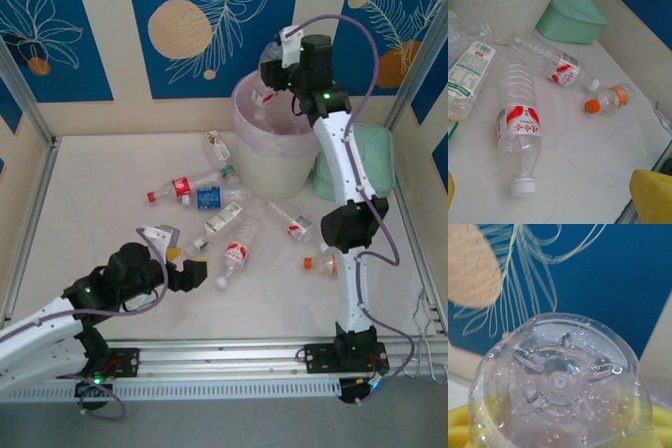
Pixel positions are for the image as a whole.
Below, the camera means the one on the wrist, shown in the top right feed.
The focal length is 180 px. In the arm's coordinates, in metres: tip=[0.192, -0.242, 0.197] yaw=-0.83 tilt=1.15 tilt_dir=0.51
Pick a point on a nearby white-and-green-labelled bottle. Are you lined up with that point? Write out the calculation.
Nearby white-and-green-labelled bottle: at (464, 70)
Spot straight below the gripper: (475, 221)
Error right in the image ≈ -0.062 m
Error up in the image ≈ 0.174 m
Image right, in the arm's axes = (cos(yaw), sin(yaw)) = (cos(-0.83), sin(-0.83)) = (0.675, -0.738)
Image up, in the arm's axes = (-sin(yaw), cos(yaw)) = (0.738, 0.675)
Move = error right × image right + error up × image up = -0.062 × (0.675, -0.738) + 0.174 × (0.738, 0.675) = (0.087, 0.163) m
New position = tip + move = (0.192, -0.242) + (0.087, 0.163) = (0.279, -0.079) m
Distance to move = √(0.087² + 0.163²) = 0.185 m
Lined up (within 0.02 m)? 0.185 ≥ 0.02, so no
